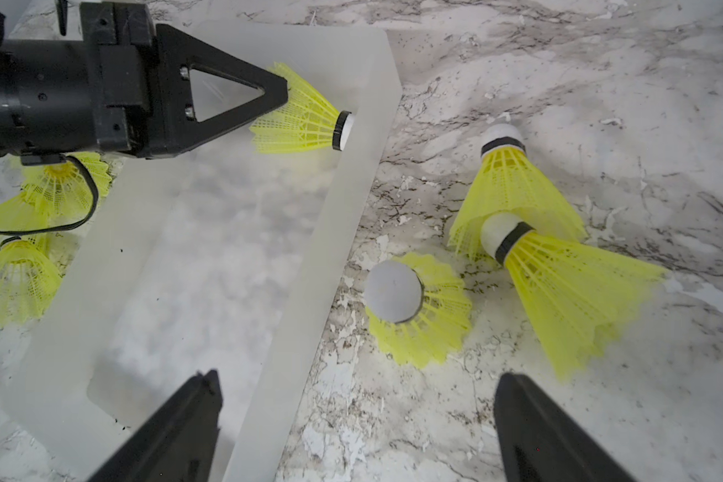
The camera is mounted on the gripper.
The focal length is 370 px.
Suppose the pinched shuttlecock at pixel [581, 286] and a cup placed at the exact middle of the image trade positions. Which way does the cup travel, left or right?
right

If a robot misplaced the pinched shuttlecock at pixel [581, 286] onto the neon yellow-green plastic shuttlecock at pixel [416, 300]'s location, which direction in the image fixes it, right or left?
right

